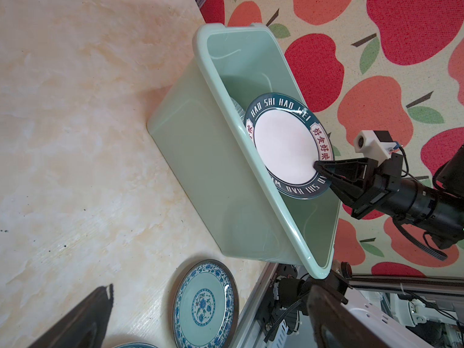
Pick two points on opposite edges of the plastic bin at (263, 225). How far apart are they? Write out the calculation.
Real size ~ 30.9 cm
Edges: (192, 41), (294, 263)
Size in pixels = sqrt((294 - 192)**2 + (263 - 41)**2) = 244 px
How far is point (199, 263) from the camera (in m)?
0.361
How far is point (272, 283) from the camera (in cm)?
49.8
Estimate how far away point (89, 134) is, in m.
0.310
